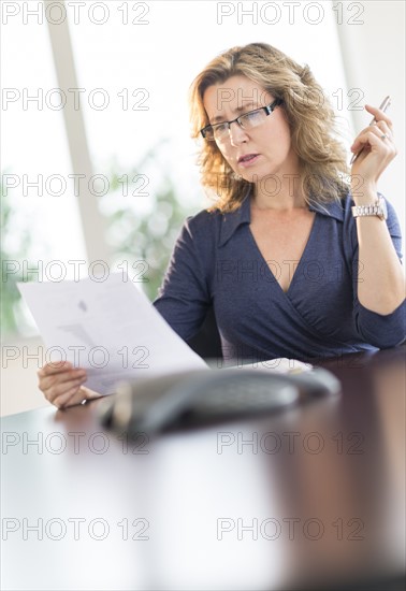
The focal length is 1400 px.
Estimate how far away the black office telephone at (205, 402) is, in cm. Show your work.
Edges: (100, 419), (332, 373)
Actual size across the view ≈ 25.9 cm
Size in the image = √((332 - 100)² + (419 - 373)²) = 237 px
Depth = focal length · actual size / size in the image = 1400 · 25.9 / 237 = 153.0 cm
